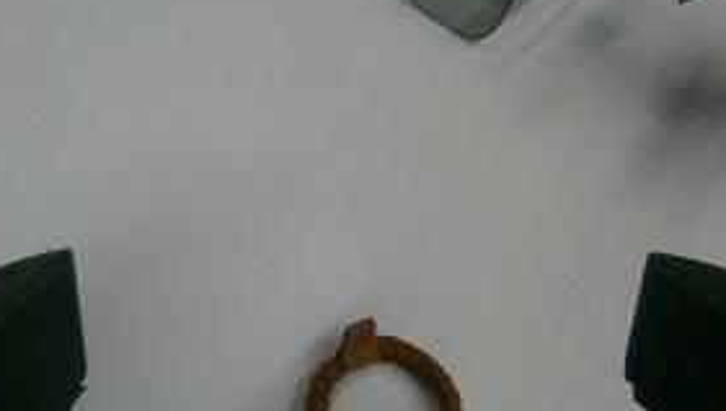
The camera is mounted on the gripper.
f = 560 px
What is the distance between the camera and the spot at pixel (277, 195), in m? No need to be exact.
0.23 metres
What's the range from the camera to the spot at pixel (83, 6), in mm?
260 millimetres
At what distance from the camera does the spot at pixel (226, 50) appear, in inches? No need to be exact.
11 inches
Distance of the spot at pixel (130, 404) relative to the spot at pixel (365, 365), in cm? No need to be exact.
8 centimetres
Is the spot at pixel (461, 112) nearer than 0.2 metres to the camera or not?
no
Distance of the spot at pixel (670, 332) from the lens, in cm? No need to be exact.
8 centimetres
